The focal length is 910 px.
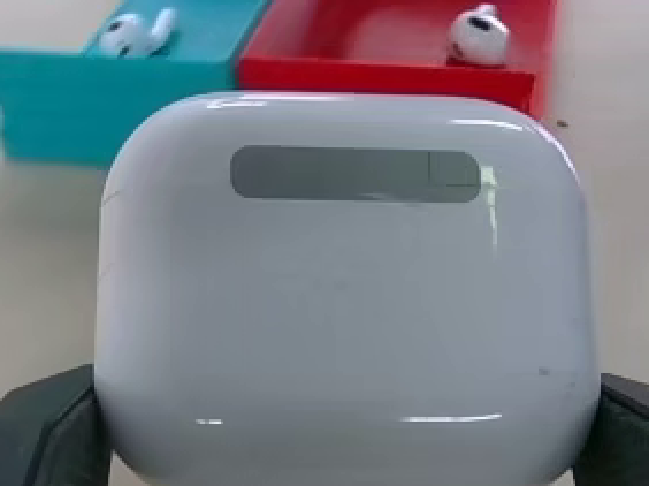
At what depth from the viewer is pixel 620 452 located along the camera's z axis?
89 millimetres

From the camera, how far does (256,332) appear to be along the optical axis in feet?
0.297

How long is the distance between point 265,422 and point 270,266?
16 millimetres

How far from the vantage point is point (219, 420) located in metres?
0.088

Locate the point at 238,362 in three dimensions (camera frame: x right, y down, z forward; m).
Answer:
(-0.009, 0.012, 0.090)

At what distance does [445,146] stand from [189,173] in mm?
27

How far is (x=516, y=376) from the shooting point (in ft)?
0.296

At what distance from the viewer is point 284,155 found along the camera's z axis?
0.315 ft

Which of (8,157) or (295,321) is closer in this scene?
(295,321)

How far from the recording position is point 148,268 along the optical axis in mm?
92

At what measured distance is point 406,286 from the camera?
0.305ft

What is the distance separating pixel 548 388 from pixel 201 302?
3.6 centimetres

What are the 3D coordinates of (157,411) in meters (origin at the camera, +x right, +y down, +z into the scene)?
(-0.017, 0.017, 0.088)

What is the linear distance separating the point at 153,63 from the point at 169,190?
0.651ft

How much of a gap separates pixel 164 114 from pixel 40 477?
0.043 m

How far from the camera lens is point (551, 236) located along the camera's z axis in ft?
0.313

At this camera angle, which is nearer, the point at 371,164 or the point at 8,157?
the point at 371,164

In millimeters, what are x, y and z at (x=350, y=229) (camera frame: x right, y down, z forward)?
(3, -1, 94)

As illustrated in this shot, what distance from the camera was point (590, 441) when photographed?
0.096 meters
